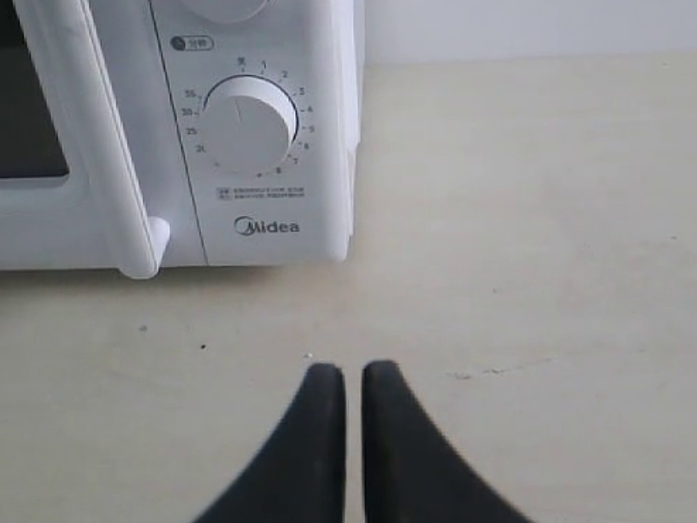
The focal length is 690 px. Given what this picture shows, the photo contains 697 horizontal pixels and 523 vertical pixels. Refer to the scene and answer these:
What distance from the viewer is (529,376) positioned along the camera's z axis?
350 mm

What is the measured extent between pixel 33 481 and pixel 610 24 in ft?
1.91

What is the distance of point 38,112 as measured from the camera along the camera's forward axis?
0.35 meters

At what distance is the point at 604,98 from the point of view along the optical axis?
0.58 m

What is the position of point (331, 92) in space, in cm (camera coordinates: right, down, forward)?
(-0.8, -8.1, 33.1)

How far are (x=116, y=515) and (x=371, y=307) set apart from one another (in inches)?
6.51

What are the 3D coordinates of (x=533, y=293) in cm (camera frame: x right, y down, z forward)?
(10.6, 1.8, 39.8)

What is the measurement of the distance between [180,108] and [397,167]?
21.5cm

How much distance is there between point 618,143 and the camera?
1.719ft

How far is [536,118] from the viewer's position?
563 mm

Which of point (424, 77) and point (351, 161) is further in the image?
point (424, 77)

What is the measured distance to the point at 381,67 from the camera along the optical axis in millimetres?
662

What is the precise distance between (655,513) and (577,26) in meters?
0.47

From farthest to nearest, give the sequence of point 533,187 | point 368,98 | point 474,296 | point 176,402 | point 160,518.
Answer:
point 368,98 → point 533,187 → point 474,296 → point 176,402 → point 160,518

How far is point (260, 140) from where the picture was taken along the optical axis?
1.080 feet

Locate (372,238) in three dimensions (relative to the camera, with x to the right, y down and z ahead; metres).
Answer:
(0.015, -0.015, 0.447)

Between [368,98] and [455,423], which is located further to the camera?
[368,98]

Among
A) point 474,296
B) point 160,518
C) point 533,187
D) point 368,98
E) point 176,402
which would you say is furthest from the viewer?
point 368,98

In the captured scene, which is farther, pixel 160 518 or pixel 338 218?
pixel 338 218

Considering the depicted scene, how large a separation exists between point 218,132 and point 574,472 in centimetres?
22.2

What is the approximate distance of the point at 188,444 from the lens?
0.33 metres

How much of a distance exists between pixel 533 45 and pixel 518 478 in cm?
46.0

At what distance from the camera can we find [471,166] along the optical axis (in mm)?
510
